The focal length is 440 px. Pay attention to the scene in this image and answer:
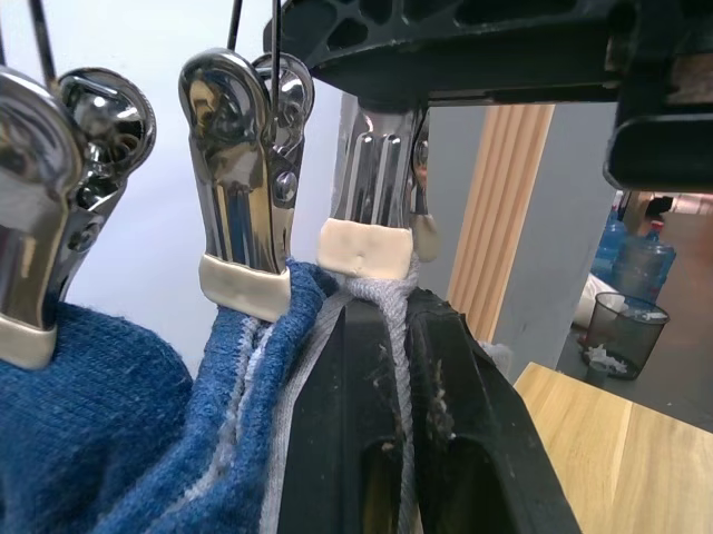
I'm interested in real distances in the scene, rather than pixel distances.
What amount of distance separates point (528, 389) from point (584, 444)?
6.4cm

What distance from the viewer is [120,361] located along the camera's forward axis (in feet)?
0.258

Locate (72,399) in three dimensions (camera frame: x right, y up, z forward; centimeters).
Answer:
(-4.9, -2.4, 7.7)

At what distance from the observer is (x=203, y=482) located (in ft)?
0.228

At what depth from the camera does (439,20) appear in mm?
74

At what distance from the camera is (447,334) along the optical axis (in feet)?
0.248

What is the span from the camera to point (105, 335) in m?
0.078

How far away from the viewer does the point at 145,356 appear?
0.082 metres

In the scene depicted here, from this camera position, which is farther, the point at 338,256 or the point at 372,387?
the point at 338,256

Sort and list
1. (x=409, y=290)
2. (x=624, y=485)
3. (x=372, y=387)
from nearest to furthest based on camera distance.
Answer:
(x=372, y=387) → (x=409, y=290) → (x=624, y=485)

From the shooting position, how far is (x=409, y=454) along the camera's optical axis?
0.222 feet

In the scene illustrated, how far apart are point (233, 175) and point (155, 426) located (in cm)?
4.8

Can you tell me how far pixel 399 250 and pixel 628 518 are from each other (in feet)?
1.016

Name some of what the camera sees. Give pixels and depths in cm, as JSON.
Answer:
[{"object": "clipped blue sock", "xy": [100, 422], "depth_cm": 7.7}, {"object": "metal clip", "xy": [368, 201], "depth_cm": 9.8}]

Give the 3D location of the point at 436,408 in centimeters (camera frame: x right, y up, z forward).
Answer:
(1.2, -2.1, 6.3)

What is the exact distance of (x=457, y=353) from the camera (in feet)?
0.233

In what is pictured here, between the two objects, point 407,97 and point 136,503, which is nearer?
point 136,503

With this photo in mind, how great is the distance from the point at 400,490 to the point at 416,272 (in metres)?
0.049
